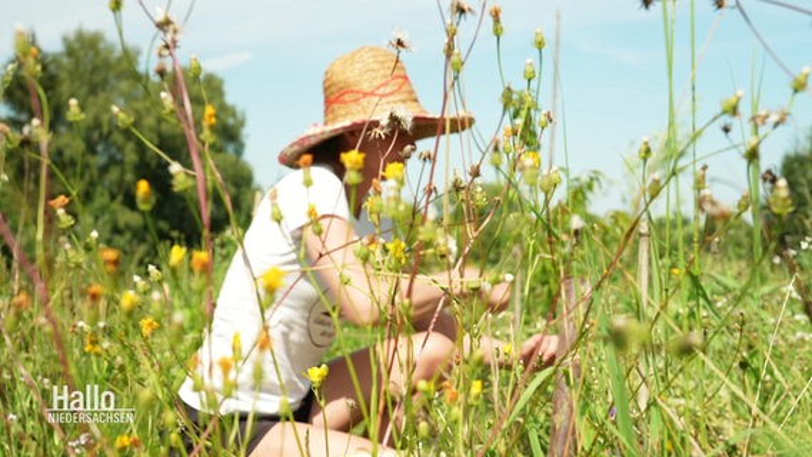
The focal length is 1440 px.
Whats the length of the straw sun hat
(in metres) Number only.
0.36
Report the depth value at the straw sun hat. (in metres) Number only.
2.58
Give the true size of the hat brim along its longest axis. (in metres) Number only.
0.36
